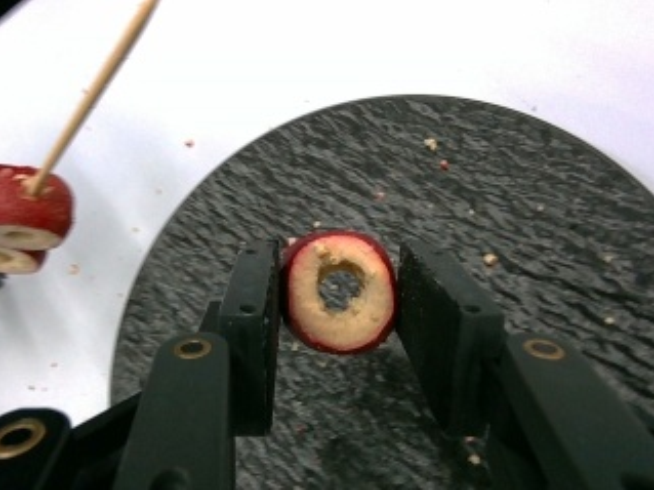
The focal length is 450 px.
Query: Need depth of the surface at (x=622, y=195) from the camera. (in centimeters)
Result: about 15.3 centimeters
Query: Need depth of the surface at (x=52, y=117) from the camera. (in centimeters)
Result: about 29.1 centimeters
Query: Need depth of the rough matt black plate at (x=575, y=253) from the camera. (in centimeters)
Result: about 15.5 centimeters
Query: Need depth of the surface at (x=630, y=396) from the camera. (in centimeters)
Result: about 13.6 centimeters
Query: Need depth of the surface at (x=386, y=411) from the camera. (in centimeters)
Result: about 15.7 centimeters
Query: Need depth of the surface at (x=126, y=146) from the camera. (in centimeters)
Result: about 25.9 centimeters
